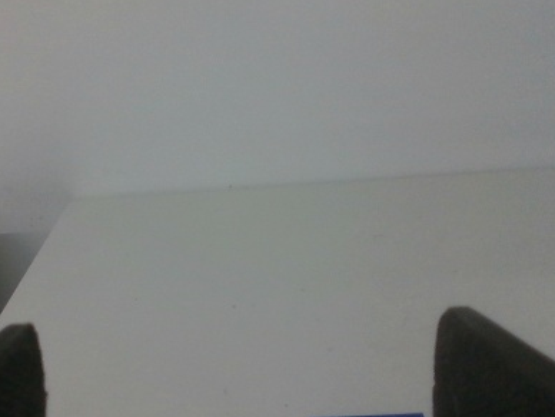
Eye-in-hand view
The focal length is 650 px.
[request] Looking at this photo, what's the depth of point (542,152)?
[reply] The camera is 63.5 cm from point (542,152).
[request] I'm trying to figure out how much farther back point (361,192) is than point (261,294). Any idea?
[reply] Roughly 15.2 cm.
[request] point (465,371) or point (179,387) nearer to camera
[reply] Point (465,371) is the nearer one.
[request] Estimate depth: point (189,101).
[reply] Approximately 60.4 cm.
[request] Determine the distance from point (542,152) to point (179,387).
[reply] Straight line: 42.8 cm.
[request] Please report the distance between the lens and point (346,165).
[reply] About 63.7 cm from the camera.
[request] what is distance between point (361,192) and point (189,101)
[reply] 18.4 cm or so.
[request] Say how far point (465,371) is from point (346,165).
[reply] I get 53.5 cm.
